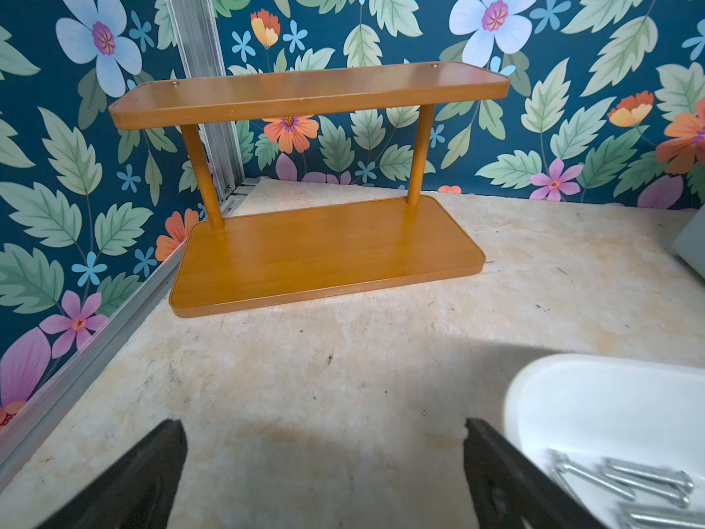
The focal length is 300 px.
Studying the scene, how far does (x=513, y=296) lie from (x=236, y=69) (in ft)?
1.387

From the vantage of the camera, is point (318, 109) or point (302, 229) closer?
point (318, 109)

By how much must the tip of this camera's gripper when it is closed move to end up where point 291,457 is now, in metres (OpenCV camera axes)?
(-0.029, 0.057, 0.078)

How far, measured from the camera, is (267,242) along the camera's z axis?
314 mm

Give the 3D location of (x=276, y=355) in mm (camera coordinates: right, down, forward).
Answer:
(-60, 66, 224)

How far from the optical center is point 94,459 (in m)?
0.167

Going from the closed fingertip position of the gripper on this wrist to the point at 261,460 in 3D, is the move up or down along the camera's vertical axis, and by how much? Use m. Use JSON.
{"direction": "down", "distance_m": 0.058}

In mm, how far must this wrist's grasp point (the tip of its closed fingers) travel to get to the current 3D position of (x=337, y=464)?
97

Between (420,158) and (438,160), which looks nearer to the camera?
(420,158)

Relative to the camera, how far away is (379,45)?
35.6 centimetres

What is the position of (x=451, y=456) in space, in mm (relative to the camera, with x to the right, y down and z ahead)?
(58, 106, 179)

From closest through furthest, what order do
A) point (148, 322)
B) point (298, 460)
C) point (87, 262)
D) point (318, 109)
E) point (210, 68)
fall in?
point (298, 460), point (318, 109), point (148, 322), point (87, 262), point (210, 68)

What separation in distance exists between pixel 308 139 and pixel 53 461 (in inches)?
15.96

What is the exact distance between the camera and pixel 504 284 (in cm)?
29.2

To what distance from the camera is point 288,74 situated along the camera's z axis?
26.3 cm

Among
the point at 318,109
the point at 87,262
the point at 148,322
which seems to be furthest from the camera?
the point at 87,262

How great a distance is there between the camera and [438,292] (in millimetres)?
280

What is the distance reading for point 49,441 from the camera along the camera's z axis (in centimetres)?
17.1

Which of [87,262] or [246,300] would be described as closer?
[246,300]

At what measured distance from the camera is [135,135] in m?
0.308

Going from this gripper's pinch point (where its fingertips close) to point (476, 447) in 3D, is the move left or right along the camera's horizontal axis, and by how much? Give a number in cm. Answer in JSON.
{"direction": "right", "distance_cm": 4.4}

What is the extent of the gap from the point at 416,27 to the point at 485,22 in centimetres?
7.3

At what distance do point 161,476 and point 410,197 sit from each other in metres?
0.340

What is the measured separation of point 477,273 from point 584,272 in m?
0.108

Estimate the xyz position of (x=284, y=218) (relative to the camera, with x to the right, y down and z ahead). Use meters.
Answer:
(-0.083, -0.051, 0.351)

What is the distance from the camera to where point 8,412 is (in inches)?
8.71

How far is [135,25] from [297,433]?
0.399 metres
